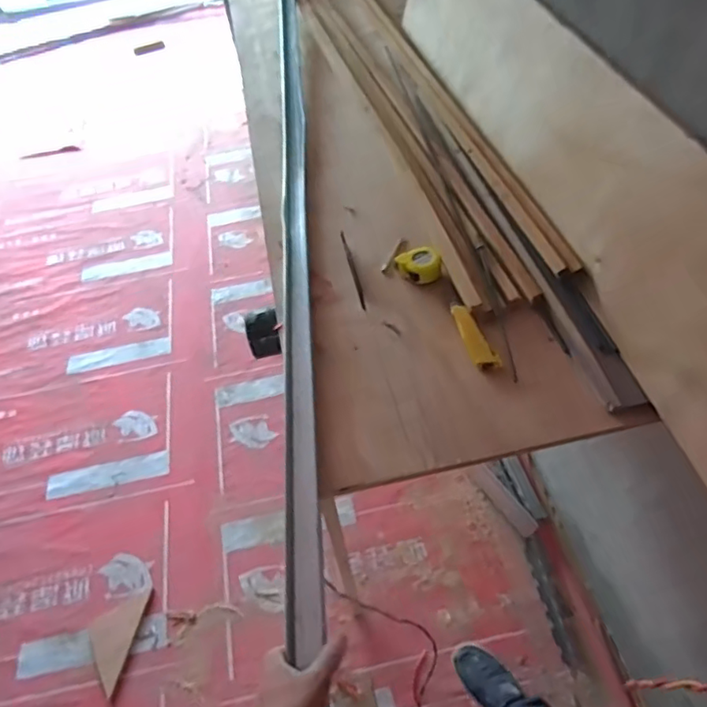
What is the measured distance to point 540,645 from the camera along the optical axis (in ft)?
4.742

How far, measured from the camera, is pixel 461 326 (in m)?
0.981

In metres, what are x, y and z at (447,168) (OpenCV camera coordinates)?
(0.213, -0.417, 1.292)

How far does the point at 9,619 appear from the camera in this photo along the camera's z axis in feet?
5.457

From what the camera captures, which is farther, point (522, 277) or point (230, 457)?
point (230, 457)

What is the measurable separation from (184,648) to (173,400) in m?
0.861

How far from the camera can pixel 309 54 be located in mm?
1750

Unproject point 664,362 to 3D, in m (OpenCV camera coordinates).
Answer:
(0.445, 0.013, 0.819)

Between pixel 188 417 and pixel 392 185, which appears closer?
pixel 392 185

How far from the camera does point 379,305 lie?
1061 millimetres

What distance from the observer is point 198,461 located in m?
1.932

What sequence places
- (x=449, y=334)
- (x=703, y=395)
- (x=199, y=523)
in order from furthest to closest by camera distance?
(x=199, y=523) → (x=449, y=334) → (x=703, y=395)

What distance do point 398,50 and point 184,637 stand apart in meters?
1.788

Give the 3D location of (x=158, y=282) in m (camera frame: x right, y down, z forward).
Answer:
(-0.866, -0.317, 2.541)

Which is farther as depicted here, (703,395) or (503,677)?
(503,677)

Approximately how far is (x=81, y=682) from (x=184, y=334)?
1.246 m

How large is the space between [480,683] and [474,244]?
3.297ft

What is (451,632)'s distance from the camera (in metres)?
1.514

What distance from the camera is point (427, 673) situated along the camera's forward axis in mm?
1382

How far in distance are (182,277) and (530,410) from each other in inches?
79.16

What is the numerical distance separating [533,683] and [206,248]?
212.1 centimetres

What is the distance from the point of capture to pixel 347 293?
1.075m

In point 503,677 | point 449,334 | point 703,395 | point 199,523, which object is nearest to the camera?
point 703,395
